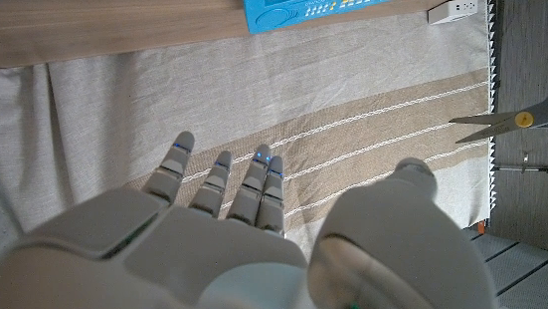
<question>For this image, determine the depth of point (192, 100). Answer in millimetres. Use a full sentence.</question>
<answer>The distance between the lens and point (192, 100) is 590 mm.</answer>
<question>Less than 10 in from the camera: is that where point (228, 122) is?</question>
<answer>nope</answer>
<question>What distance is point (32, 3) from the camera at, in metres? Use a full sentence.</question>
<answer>The camera is separated from point (32, 3) by 0.301 m.</answer>
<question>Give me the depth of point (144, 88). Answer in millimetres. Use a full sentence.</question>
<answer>In camera coordinates, point (144, 88) has a depth of 551 mm.</answer>
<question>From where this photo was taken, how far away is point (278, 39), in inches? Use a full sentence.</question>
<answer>Point (278, 39) has a depth from the camera of 25.7 in.</answer>
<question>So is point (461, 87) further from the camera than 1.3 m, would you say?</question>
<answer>nope</answer>
